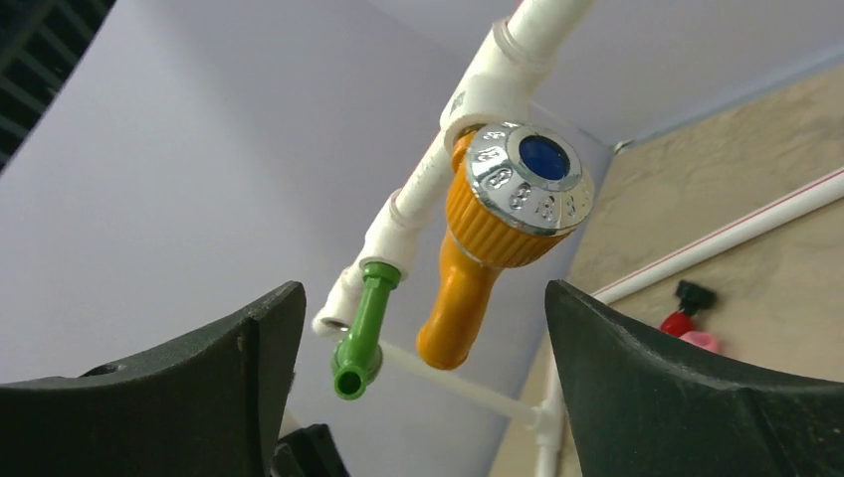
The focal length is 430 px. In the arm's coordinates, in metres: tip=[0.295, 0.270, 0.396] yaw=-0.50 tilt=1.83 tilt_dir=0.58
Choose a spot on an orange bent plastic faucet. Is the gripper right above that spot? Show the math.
Orange bent plastic faucet: at (523, 188)
Going straight down, the gripper lands at: (442, 298)
Error right in the image ~ 0.048 m
Error up in the image ~ -0.026 m, ignoring height (the point only appears above the landing spot because of the viewpoint)
Image right, in the arm's axes = (cos(yaw), sin(yaw)) = (cos(-0.50), sin(-0.50)) = (0.878, -0.479)
Image up, in the arm's axes = (-sin(yaw), cos(yaw)) = (0.479, 0.878)
Move = error right * image right + error up * image up = 0.048 * (0.878, -0.479) + (-0.026) * (0.479, 0.878) = (0.030, -0.046) m
Target = tip + move = (0.295, 0.270) + (0.030, -0.046) = (0.325, 0.224) m
Distance to move = sqrt(0.030**2 + (-0.046)**2) = 0.055 m
Lined up (within 0.02 m)? 0.055 >= 0.02, so no
